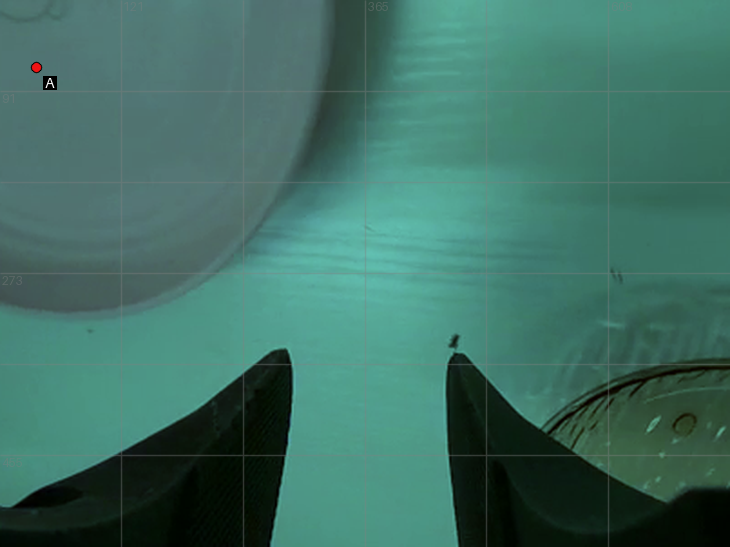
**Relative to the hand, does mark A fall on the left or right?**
left

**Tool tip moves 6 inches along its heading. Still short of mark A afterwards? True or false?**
False.

